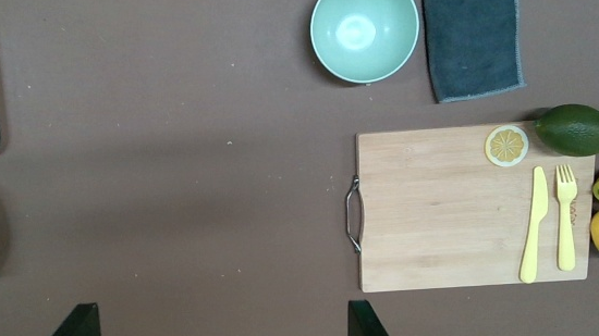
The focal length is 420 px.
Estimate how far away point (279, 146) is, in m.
0.597
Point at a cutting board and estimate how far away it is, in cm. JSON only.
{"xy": [444, 213], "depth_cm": 60.1}
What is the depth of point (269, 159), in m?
0.601
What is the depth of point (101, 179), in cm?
61.0
